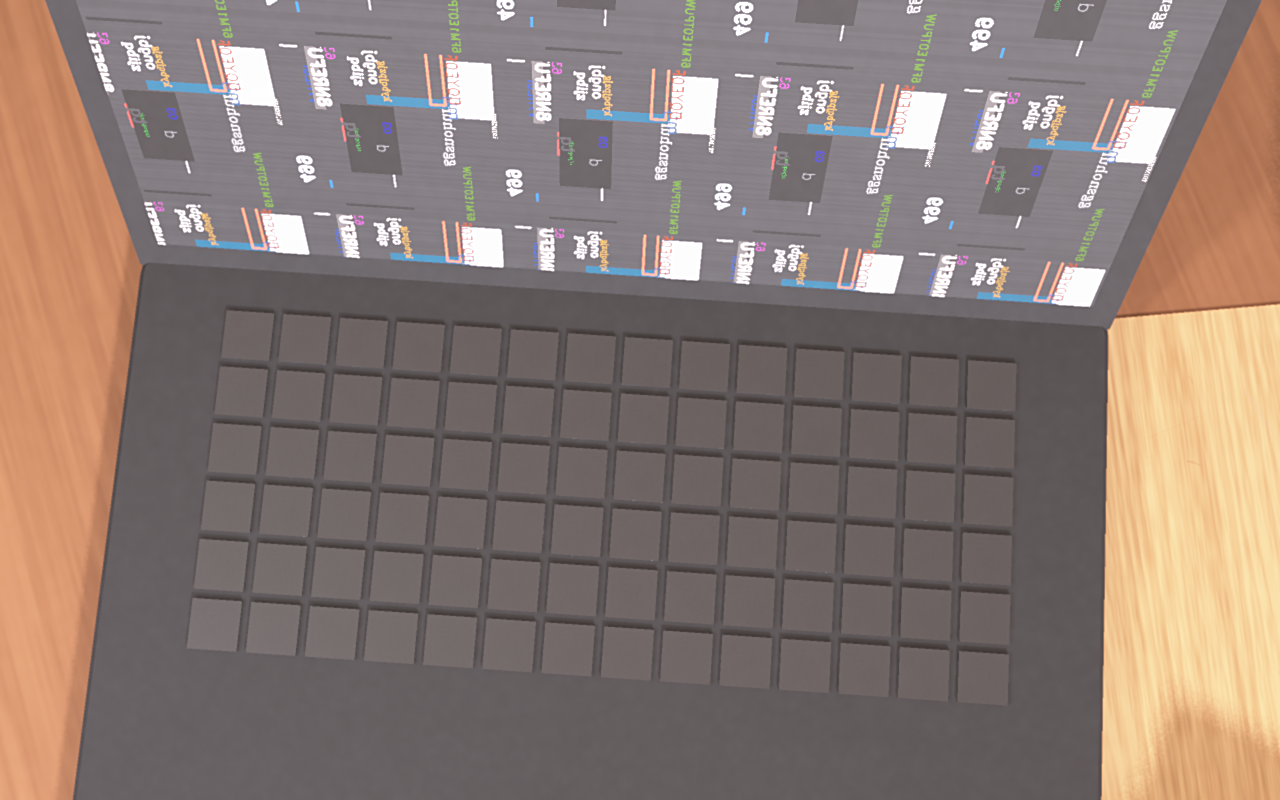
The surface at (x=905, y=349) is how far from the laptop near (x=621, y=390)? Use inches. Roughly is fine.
4 in
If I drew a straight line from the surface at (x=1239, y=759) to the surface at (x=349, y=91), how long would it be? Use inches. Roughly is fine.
14 in
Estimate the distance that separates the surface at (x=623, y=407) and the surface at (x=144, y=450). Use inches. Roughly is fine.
6 in
